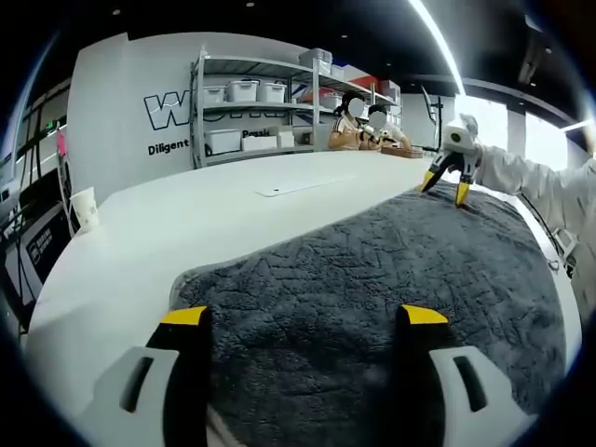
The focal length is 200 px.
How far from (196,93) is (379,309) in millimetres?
2599

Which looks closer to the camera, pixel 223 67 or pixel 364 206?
pixel 364 206

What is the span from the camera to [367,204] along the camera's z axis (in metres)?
0.305

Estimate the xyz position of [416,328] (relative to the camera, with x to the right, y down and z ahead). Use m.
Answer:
(0.055, 0.050, 0.073)

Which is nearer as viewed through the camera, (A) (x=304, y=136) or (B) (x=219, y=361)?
(B) (x=219, y=361)

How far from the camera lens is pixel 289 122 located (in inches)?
111.35

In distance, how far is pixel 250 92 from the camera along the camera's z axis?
5.580 ft

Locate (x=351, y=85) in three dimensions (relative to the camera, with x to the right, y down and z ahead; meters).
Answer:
(0.829, -2.328, 2.648)

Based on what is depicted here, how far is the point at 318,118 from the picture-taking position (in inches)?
92.48

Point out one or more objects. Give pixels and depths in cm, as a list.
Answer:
- grey towel (372, 279): 14.2 cm
- white table (186, 223): 24.9 cm

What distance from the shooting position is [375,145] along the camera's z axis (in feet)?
5.035

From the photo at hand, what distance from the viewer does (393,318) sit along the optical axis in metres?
0.105

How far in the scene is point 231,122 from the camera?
7.478ft

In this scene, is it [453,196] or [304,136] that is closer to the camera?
[453,196]

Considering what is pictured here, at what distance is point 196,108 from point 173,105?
1.113 feet

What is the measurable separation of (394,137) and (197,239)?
2.485m

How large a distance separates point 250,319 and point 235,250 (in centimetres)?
9.3

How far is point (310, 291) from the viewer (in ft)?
0.439
